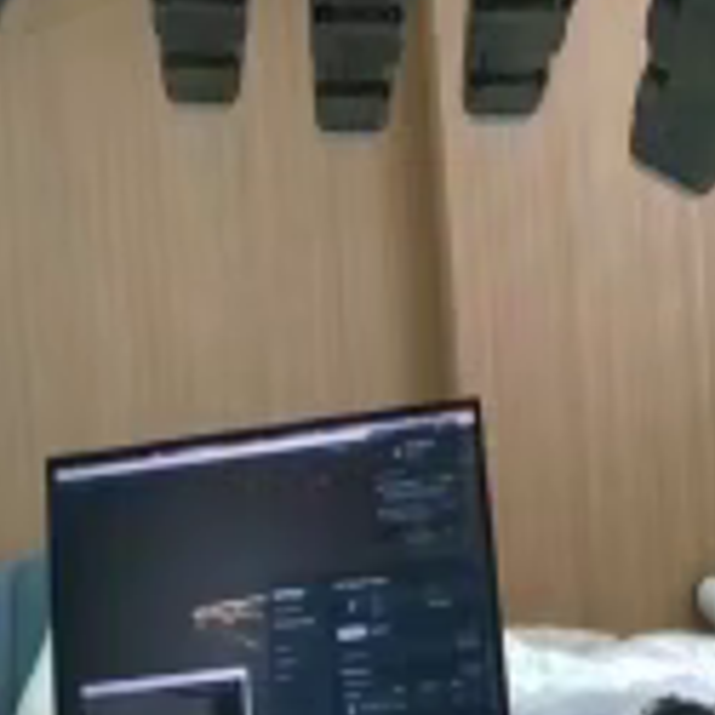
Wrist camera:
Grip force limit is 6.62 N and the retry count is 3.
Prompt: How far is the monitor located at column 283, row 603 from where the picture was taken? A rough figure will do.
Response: The camera is 3 ft from the monitor located at column 283, row 603.

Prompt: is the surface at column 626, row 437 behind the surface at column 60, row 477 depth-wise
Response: yep

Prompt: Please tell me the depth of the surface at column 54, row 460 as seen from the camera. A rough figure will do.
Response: Maybe 3 ft.

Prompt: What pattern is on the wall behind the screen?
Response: Streaky wood grain

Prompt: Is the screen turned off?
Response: No, the screen is on and showing content.

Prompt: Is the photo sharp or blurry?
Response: Blurry and low in detail

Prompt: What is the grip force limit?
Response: 6.62 N

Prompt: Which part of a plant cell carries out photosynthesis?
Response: The chloroplast

